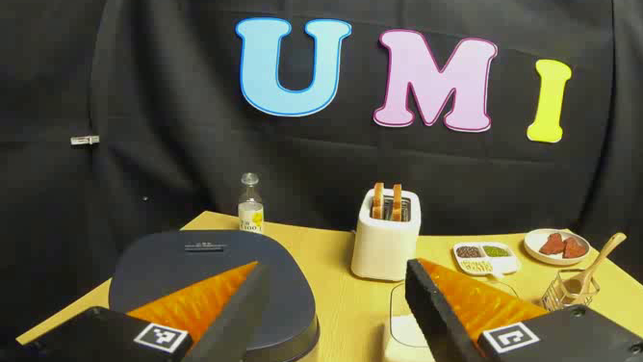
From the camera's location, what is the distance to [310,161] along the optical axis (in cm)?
84.8

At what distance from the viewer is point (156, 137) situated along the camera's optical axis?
0.84m

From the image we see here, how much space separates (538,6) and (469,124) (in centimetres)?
50.0

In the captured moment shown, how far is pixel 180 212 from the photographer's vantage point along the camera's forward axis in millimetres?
900

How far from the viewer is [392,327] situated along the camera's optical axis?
1.437 ft

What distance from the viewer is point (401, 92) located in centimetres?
78.0

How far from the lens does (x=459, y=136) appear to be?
796 mm

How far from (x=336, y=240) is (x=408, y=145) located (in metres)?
0.35

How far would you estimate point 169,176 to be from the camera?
0.87 metres

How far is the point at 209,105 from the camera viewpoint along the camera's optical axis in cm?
80.7

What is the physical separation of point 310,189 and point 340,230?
0.17 m

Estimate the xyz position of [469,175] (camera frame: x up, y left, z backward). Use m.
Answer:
(0.003, -0.428, -0.826)

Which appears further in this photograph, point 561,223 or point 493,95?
point 561,223

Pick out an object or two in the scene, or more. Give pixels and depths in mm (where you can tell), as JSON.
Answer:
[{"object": "clear chopstick holder", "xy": [563, 293]}, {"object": "rice cooker", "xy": [277, 296]}, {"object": "small bottle", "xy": [249, 206], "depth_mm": 727}, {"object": "wooden spoon", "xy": [604, 253]}]

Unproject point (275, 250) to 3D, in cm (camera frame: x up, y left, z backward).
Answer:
(-11.1, 6.3, -41.5)

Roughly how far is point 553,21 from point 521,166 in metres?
0.53

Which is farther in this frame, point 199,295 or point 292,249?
point 292,249
